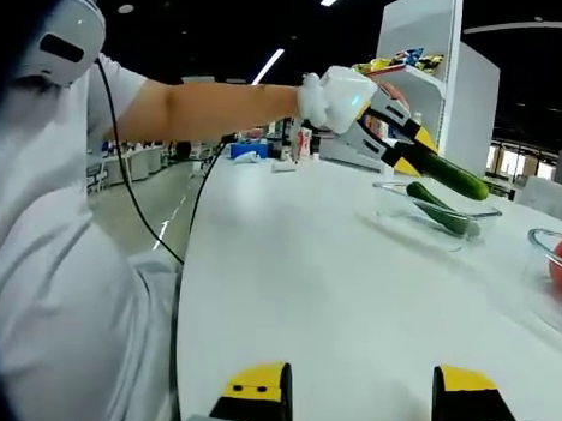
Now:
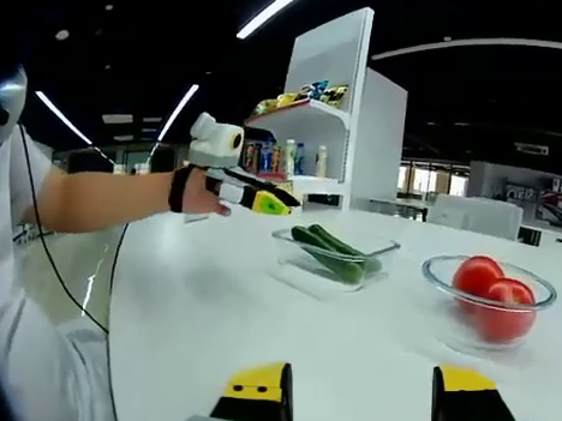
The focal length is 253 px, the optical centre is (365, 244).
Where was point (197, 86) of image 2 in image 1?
[282, 51]
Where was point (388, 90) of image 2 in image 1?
[481, 65]
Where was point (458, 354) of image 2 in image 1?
[552, 329]
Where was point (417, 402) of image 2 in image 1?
[514, 368]
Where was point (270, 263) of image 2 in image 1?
[370, 212]
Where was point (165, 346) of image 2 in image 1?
[249, 277]
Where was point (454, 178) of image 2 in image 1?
[542, 165]
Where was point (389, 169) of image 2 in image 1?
[481, 145]
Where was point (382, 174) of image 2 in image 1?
[473, 149]
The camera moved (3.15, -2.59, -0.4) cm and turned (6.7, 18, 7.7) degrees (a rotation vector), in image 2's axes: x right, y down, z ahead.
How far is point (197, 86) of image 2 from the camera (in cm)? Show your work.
In image 1: (282, 51)
Lens distortion: too large to triangulate
Estimated depth ≈ 308.6 cm
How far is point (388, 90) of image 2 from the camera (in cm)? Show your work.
In image 1: (481, 65)
Lens distortion: too large to triangulate
Estimated depth ≈ 302.5 cm
